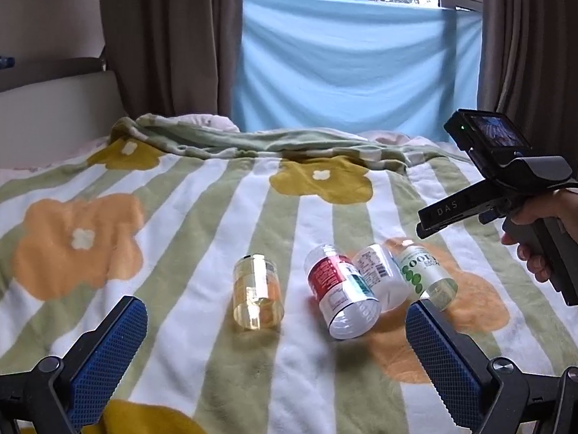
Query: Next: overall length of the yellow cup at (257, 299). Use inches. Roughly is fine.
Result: 4 in
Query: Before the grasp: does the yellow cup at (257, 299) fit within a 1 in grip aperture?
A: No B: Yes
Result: A
